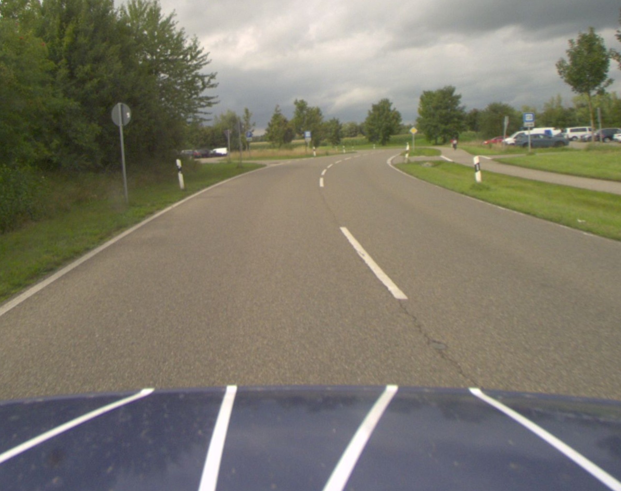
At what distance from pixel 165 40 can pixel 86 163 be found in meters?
8.88

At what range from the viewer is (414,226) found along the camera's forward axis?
32.4ft

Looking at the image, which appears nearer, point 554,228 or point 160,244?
point 160,244

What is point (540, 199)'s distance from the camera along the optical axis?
1446 cm

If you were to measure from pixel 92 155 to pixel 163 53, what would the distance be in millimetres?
7737

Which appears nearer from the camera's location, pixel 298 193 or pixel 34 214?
pixel 34 214

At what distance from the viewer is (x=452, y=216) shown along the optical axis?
1113 cm

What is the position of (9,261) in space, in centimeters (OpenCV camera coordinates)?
(-470, 29, 687)

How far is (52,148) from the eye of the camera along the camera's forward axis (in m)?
12.8

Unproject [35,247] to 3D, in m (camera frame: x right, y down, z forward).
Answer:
(-4.78, 0.10, 7.67)

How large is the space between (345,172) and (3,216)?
18150mm

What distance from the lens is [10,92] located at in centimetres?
908

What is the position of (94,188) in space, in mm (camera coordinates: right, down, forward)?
(-7050, -1747, 14414)

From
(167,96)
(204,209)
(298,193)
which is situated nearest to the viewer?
(204,209)

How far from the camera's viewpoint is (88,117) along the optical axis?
15.5 m

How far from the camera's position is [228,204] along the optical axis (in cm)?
1283

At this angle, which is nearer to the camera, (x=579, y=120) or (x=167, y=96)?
(x=167, y=96)

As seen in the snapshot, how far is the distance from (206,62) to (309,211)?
16007mm

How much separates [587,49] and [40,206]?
30035 millimetres

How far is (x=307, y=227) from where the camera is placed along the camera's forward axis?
9419 mm

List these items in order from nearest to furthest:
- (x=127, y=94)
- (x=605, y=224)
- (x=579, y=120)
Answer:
1. (x=605, y=224)
2. (x=127, y=94)
3. (x=579, y=120)

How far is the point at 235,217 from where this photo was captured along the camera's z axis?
34.4 ft

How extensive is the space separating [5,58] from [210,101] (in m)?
16.4
